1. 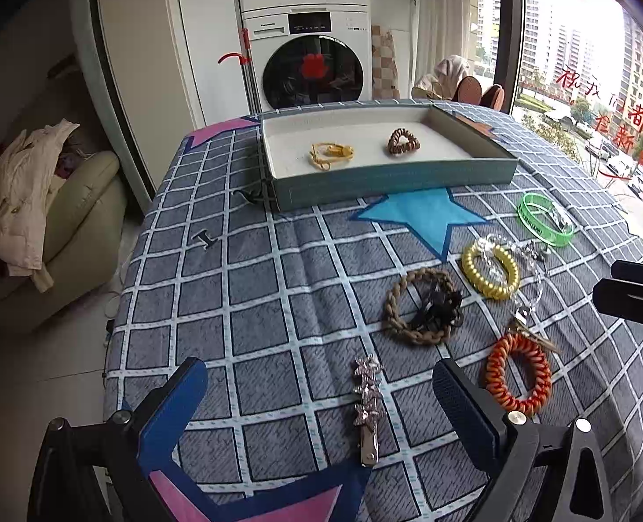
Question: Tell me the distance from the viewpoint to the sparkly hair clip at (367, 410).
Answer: 12.0 cm

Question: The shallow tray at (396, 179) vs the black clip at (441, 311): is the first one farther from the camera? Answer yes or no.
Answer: yes

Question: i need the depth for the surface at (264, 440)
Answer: 11.9 cm

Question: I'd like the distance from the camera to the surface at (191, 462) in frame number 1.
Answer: 10.8 cm

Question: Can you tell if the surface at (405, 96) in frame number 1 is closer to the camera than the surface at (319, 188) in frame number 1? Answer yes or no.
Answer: no

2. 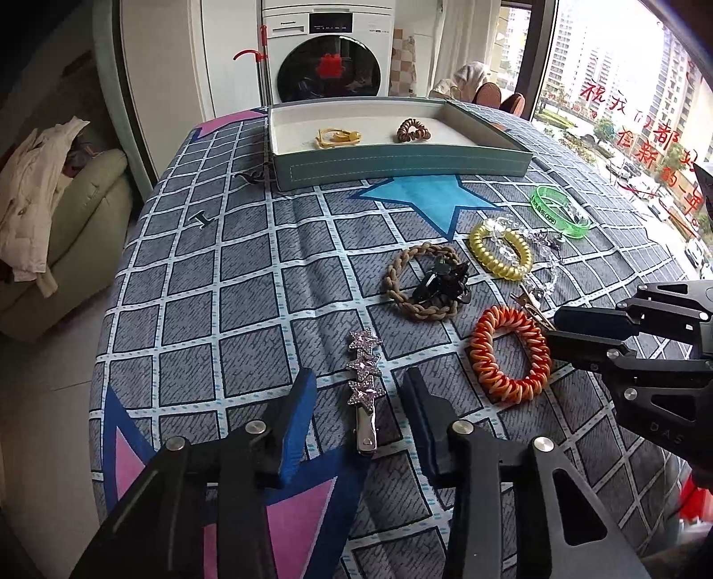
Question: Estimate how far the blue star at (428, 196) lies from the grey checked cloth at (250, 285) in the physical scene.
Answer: 16.1 cm

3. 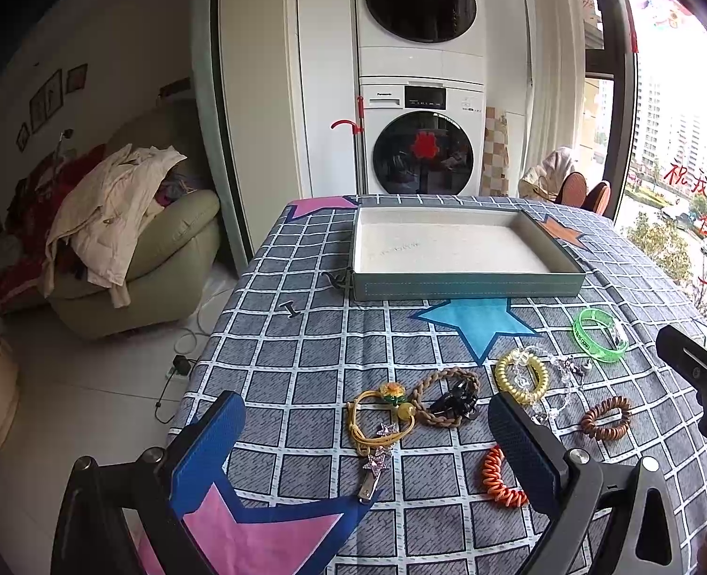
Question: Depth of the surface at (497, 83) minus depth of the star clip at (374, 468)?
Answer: 97.3 cm

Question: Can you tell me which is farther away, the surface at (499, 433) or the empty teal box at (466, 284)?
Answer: the empty teal box at (466, 284)

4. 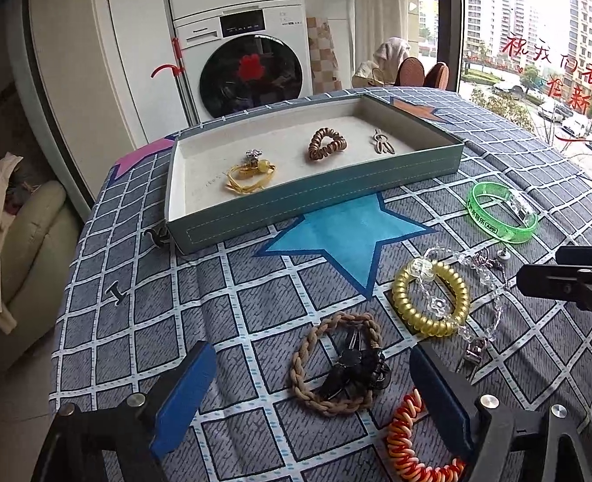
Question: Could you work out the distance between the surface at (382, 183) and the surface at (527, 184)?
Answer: 19.3 cm

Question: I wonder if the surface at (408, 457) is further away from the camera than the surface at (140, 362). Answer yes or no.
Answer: no

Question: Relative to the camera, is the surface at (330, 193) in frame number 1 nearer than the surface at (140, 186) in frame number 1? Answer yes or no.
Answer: yes

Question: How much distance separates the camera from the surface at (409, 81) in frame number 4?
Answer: 80.8 cm

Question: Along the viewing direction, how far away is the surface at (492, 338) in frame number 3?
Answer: 25.5 cm

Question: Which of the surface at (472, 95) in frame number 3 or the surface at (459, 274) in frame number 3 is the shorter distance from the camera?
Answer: the surface at (459, 274) in frame number 3

